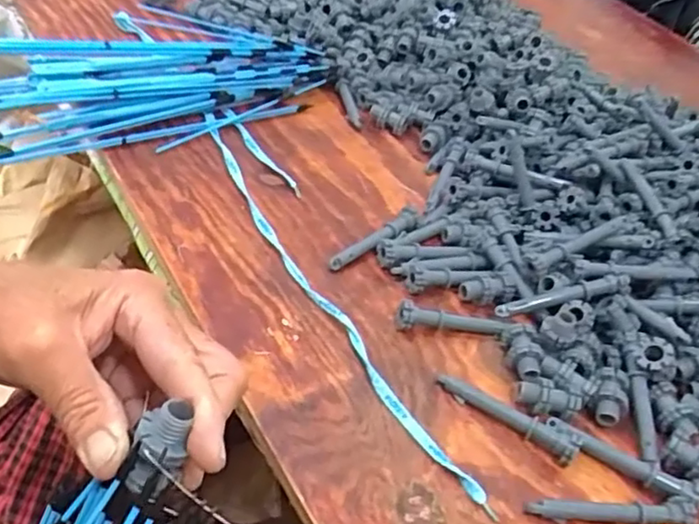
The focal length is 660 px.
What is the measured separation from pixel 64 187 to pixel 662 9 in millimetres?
1078

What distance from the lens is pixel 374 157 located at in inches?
25.03

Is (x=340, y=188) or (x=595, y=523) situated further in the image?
(x=340, y=188)

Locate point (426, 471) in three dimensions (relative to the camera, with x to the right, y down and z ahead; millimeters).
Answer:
(45, 124, 390)

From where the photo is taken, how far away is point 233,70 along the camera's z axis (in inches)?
24.64

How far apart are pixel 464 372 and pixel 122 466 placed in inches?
10.56

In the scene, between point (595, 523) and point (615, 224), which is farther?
point (615, 224)

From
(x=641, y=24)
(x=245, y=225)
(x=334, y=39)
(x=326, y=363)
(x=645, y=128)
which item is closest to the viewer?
(x=326, y=363)

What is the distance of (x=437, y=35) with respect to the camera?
737mm

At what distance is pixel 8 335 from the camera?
0.815 ft

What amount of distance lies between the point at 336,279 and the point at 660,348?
0.231 m

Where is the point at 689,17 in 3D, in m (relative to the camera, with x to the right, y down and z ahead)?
(0.619, -0.446, 1.238)

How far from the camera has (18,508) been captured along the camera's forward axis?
692 millimetres

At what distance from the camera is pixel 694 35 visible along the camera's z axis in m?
1.234

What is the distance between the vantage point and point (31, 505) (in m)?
0.693

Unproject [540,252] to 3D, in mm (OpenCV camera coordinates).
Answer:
(147, -7, 515)

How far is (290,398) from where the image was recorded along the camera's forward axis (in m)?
0.408

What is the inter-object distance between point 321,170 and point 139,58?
0.186 m

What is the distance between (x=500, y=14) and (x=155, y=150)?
44.2cm

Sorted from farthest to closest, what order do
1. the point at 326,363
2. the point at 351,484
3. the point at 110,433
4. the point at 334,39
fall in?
the point at 334,39
the point at 326,363
the point at 351,484
the point at 110,433

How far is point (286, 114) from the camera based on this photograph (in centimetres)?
65.5

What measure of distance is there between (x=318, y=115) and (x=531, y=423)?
38.2cm

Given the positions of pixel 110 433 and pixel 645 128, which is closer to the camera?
pixel 110 433
